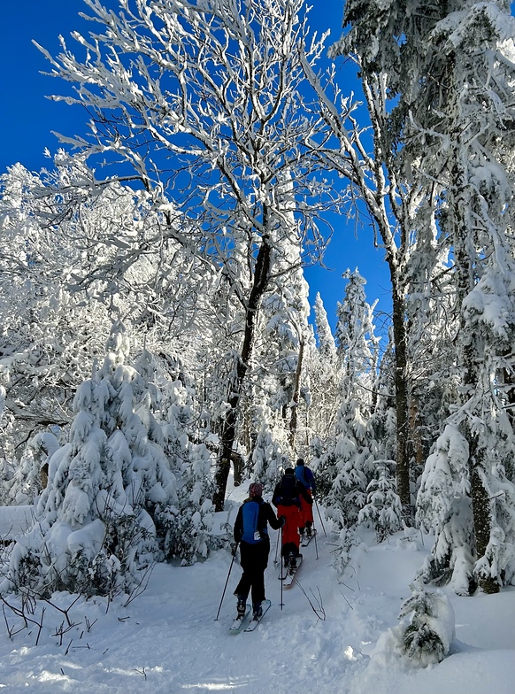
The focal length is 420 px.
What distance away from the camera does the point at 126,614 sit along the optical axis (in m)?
5.10

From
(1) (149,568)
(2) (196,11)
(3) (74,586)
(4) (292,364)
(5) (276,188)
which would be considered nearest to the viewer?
(3) (74,586)

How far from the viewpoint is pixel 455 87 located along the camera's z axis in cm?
552

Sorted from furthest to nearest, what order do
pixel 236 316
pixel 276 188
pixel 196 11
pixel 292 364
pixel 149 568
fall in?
pixel 292 364 > pixel 236 316 > pixel 276 188 > pixel 196 11 > pixel 149 568

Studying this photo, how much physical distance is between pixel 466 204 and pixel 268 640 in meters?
5.57

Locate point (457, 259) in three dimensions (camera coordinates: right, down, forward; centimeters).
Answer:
(262, -114, 547)

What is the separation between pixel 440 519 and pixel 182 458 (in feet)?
19.9

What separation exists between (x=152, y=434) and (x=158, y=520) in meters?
1.59

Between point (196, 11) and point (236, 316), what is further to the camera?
point (236, 316)

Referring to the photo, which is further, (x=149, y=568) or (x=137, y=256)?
(x=137, y=256)

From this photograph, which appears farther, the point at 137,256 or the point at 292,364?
the point at 292,364

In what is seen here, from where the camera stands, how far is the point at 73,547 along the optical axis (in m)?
5.44

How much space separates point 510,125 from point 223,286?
7.43 m

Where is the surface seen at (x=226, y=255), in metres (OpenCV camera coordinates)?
(-0.71, -2.12, 9.70)

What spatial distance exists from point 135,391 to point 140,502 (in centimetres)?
190

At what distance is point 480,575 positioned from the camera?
15.4 feet

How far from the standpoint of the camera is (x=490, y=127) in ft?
17.4

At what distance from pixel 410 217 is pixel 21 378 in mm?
12877

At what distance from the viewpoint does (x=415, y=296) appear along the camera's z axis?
687cm

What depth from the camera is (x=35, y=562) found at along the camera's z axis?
556cm

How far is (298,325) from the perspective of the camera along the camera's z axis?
1648 cm

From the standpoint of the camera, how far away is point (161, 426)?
935cm

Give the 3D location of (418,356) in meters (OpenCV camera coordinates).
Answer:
(3.32, 0.19, 8.62)
